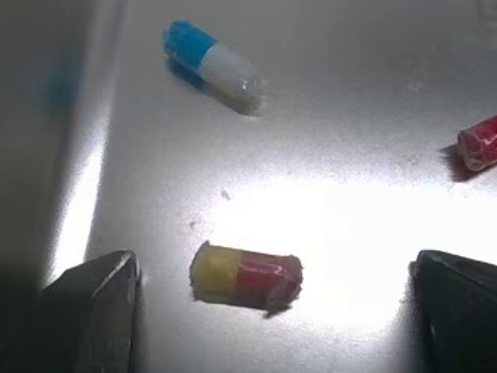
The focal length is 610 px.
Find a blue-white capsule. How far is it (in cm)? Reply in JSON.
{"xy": [192, 49], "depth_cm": 11.5}
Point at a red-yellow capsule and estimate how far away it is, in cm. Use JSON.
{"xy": [496, 138], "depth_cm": 10.6}
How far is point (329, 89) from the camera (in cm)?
12.0
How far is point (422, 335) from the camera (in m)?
0.102
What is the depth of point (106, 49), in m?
0.125
